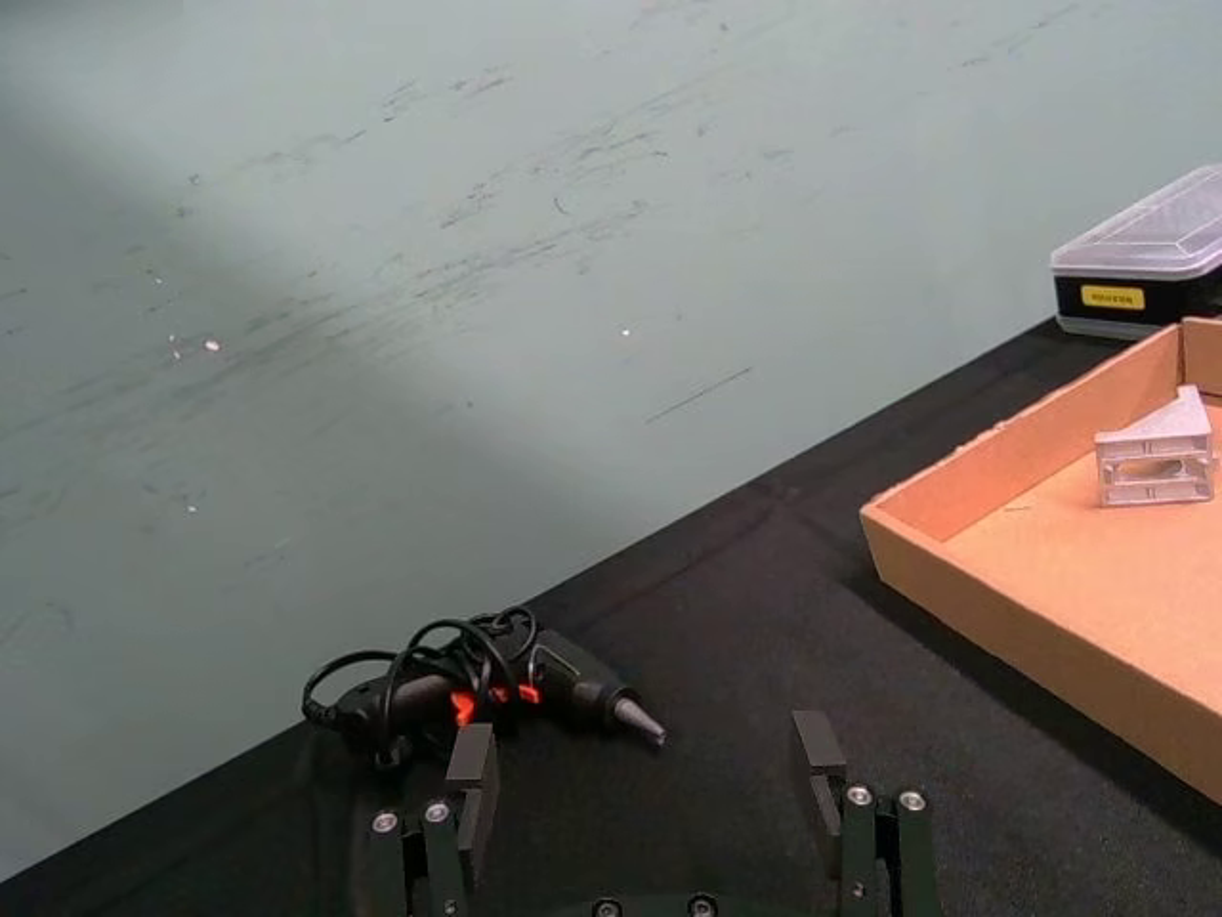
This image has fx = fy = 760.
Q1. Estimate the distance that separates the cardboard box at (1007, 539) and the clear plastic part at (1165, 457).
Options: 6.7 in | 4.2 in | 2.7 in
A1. 2.7 in

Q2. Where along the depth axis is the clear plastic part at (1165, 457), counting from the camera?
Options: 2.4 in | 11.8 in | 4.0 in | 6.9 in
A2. 11.8 in

